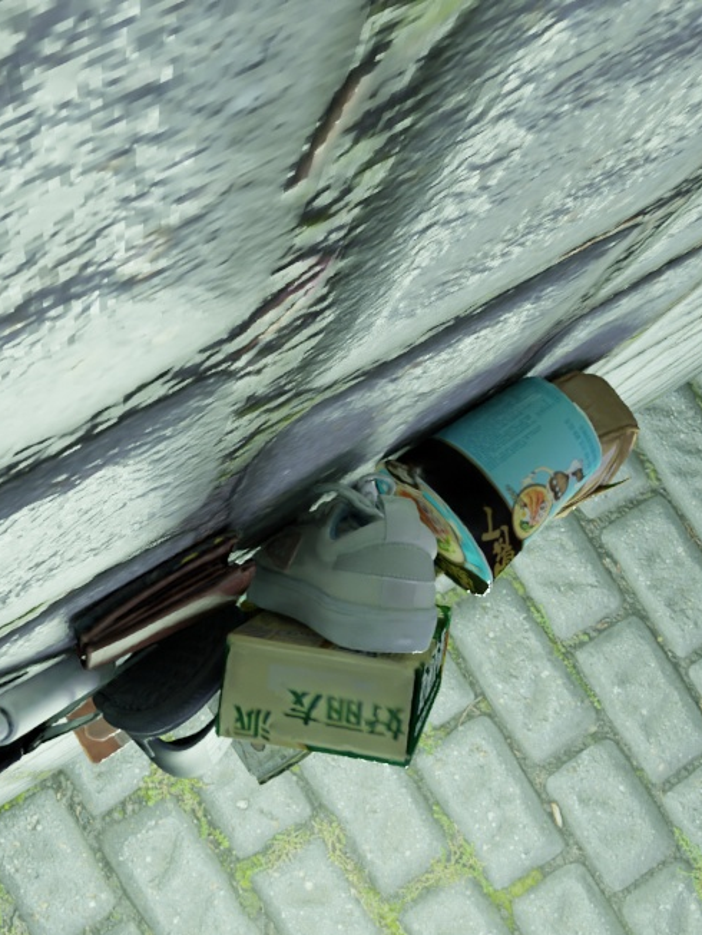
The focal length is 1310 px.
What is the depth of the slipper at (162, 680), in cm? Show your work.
Opposite edges: (243, 610), (144, 755)
Actual span across the view ≈ 12.1 cm
Span in pixels = √((243 - 144)² + (755 - 610)²) = 176 px
Distance from the camera = focal length × actual span / span in pixels = 1310 × 12.1 / 176 = 90.1 cm
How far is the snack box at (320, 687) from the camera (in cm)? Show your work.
Opposite edges: (222, 687), (438, 687)
Actual span across the view ≈ 13.9 cm
Span in pixels = 438 - 222 = 216 px
Distance from the camera = focal length × actual span / span in pixels = 1310 × 13.9 / 216 = 84.3 cm
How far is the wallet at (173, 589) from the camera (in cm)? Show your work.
Opposite edges: (77, 651), (247, 553)
Actual span across the view ≈ 11.1 cm
Span in pixels = √((247 - 77)² + (651 - 553)²) = 196 px
Distance from the camera = focal length × actual span / span in pixels = 1310 × 11.1 / 196 = 74.2 cm
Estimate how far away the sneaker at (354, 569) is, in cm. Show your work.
Opposite edges: (247, 591), (436, 590)
Actual span across the view ≈ 11.6 cm
Span in pixels = √((436 - 247)² + (591 - 590)²) = 189 px
Distance from the camera = focal length × actual span / span in pixels = 1310 × 11.6 / 189 = 80.4 cm
